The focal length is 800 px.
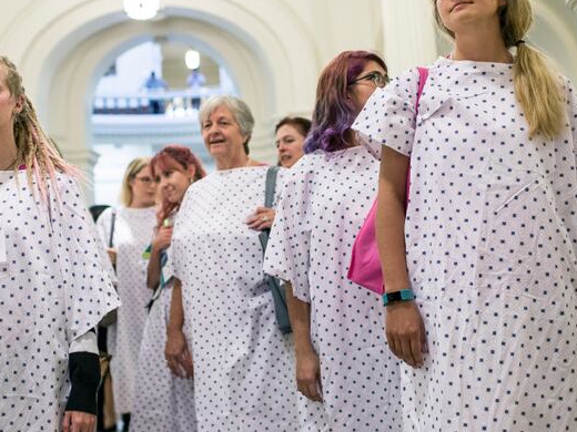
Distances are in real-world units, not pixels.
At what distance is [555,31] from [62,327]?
8.56 meters

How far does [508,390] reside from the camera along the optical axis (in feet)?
5.98

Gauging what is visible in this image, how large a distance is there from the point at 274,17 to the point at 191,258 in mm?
5740

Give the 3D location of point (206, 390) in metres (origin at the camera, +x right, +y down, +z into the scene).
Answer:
(-0.33, 0.71, 3.26)

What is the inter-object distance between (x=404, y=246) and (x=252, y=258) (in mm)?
1383

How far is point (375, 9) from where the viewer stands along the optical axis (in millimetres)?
8523

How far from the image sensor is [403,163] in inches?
81.4

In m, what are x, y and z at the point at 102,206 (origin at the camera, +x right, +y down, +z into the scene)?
(-1.65, -0.08, 6.97)

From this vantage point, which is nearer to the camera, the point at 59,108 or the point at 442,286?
the point at 442,286

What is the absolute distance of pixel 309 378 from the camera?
105 inches

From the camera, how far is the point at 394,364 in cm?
256

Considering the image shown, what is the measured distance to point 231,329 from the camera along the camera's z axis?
3270 mm

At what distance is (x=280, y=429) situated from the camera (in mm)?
3168

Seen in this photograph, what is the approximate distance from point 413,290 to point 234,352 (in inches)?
54.8

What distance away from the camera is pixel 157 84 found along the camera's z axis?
64.6 feet

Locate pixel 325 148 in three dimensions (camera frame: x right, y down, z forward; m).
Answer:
(0.13, -0.23, 2.73)

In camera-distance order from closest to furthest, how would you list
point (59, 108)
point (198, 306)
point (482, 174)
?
point (482, 174) < point (198, 306) < point (59, 108)

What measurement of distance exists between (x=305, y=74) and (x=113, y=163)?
12.1 metres

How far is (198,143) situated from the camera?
2001 centimetres

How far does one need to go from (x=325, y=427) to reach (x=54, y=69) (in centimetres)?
771

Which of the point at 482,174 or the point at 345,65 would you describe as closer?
the point at 482,174

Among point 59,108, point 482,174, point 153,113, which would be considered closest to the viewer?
point 482,174

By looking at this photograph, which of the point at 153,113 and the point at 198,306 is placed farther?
the point at 153,113
